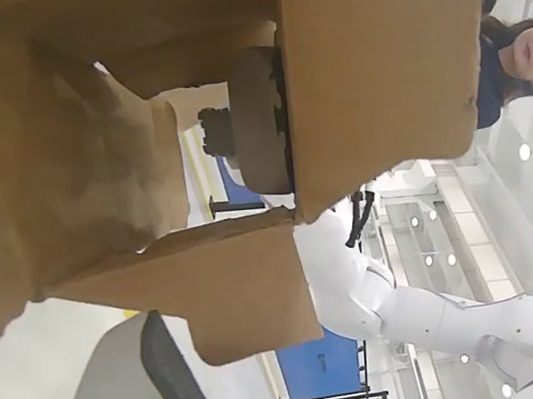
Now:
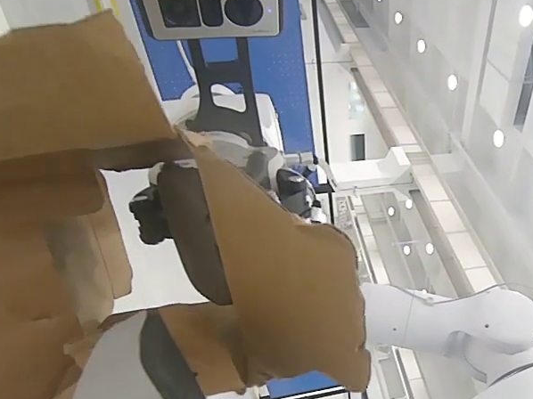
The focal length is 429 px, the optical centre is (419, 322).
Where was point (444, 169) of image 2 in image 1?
[469, 181]
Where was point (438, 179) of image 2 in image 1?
[463, 191]
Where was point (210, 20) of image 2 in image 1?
moved
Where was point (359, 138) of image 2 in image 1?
hidden
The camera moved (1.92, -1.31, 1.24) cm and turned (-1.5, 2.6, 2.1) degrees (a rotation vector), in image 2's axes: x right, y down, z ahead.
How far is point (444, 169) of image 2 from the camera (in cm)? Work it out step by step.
Same point in image 1: (469, 181)
Lens distortion: small
Corrected for the turn = (469, 181) rotated by (1.5, -2.6, -2.1) degrees = (444, 168)
Parallax in y = 168 − 169 = -1 px, too small to triangulate
Estimated depth ≈ 666.1 cm
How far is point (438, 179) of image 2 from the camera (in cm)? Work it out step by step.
Same point in image 1: (463, 191)
Lens distortion: small
Corrected for the turn = (463, 191) rotated by (1.5, -2.6, -2.1) degrees = (439, 178)
Parallax in x = 439 − 438 = 1 px, too small to triangulate
Estimated depth ≈ 669.1 cm
